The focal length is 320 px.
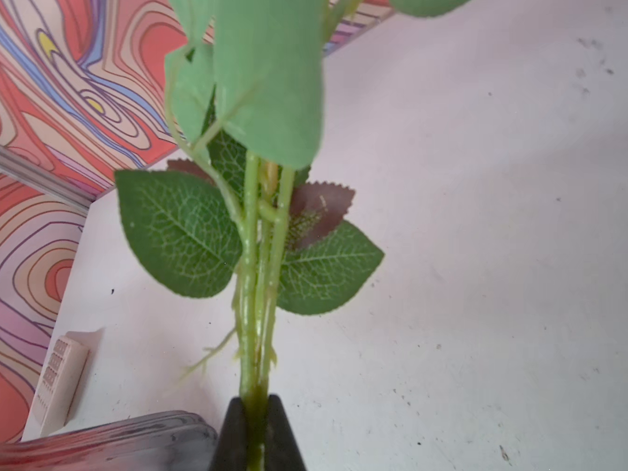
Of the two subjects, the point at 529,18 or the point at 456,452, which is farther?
the point at 529,18

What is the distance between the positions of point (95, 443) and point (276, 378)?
150 millimetres

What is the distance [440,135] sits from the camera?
308mm

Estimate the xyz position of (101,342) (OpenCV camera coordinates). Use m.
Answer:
(-0.332, 0.158, 0.435)

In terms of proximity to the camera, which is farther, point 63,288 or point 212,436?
point 63,288

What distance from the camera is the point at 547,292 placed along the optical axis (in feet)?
0.761

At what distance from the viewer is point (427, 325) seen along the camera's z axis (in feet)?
0.829

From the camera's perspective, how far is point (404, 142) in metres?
0.322

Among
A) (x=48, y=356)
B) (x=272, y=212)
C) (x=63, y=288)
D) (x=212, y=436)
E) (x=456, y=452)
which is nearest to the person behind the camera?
(x=272, y=212)

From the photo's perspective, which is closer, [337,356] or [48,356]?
[337,356]

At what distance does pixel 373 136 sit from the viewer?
13.48 inches

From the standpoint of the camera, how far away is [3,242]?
52.7 centimetres

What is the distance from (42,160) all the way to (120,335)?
457 millimetres

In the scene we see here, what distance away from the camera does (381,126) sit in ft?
1.121

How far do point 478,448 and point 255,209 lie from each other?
0.216 meters

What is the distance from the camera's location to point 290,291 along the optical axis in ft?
0.315

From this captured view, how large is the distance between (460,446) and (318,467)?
3.95 inches

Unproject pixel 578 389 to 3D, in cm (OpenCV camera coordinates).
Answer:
(14.3, 8.0, 21.0)

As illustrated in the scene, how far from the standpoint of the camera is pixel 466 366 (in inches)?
9.20

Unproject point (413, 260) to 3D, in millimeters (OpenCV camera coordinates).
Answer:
(76, 19, 275)

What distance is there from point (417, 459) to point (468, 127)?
0.244 meters

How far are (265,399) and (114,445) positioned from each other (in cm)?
20.4

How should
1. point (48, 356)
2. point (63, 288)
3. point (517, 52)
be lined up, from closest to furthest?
point (517, 52) < point (48, 356) < point (63, 288)
